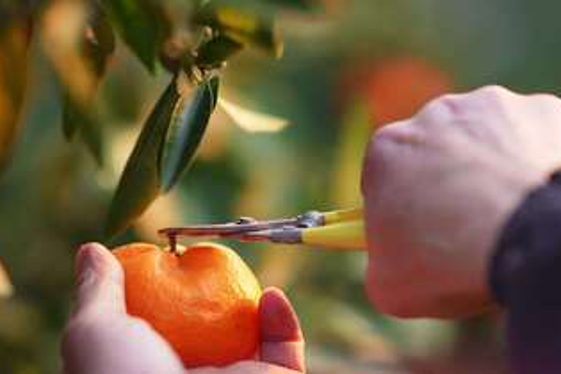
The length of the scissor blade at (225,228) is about fifty-seven millimetres.
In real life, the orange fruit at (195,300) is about seventy-two millimetres long.
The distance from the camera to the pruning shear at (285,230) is one thousand one hundred sixty-four millimetres.
